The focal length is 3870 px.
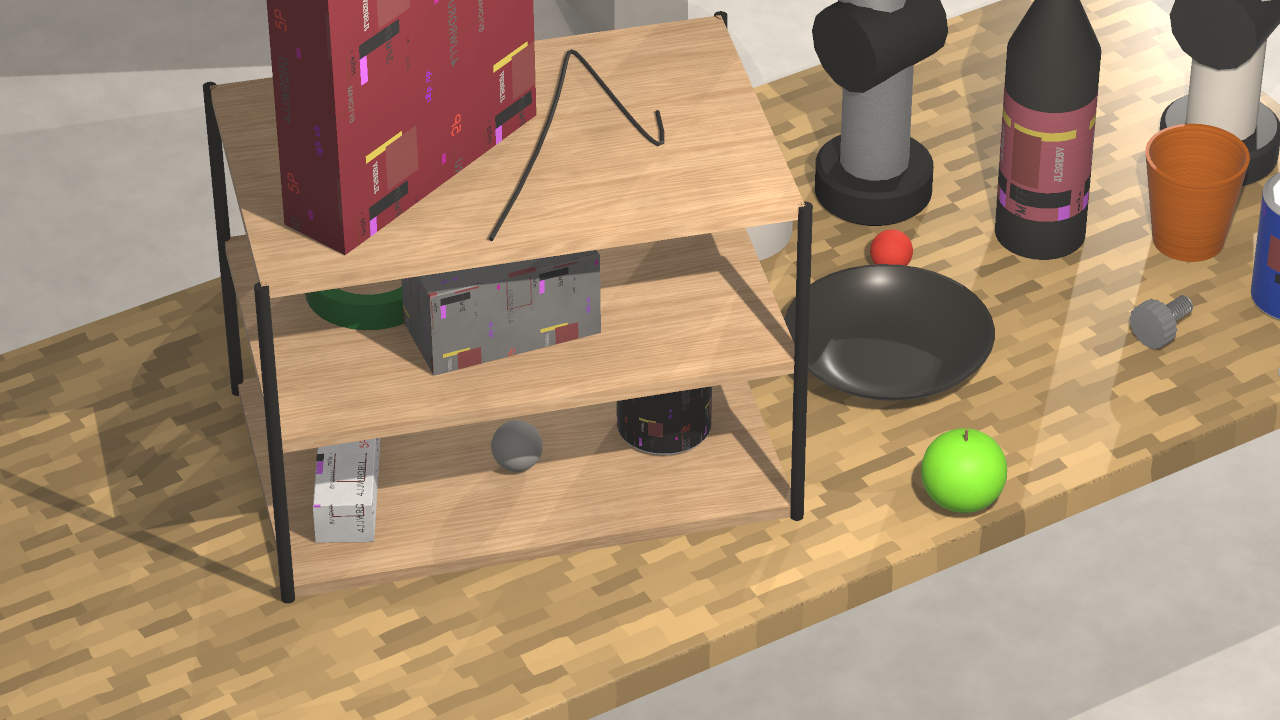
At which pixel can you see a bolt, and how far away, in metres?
(1158, 320), 3.096 metres

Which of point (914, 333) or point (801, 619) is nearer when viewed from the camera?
point (801, 619)

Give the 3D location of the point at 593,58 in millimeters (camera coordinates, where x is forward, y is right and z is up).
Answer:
(2920, -35, 228)

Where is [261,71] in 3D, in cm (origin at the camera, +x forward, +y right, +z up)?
(451.3, -44.1, 33.6)

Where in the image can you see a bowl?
(894, 331)

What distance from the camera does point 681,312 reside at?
291.2 centimetres

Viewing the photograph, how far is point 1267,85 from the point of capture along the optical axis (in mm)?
4481

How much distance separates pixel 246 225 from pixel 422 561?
0.31 meters

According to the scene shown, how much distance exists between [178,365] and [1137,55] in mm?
918

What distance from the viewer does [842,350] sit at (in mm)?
3115

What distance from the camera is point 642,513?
9.688 ft

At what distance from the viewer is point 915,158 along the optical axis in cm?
326.2

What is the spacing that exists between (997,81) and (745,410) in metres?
0.52

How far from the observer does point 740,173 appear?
280.7 centimetres

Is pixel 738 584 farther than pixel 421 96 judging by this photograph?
Yes

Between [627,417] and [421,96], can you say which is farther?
[627,417]

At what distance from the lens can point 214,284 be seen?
125.64 inches

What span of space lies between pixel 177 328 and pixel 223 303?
134 millimetres

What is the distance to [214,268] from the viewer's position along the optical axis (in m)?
4.23
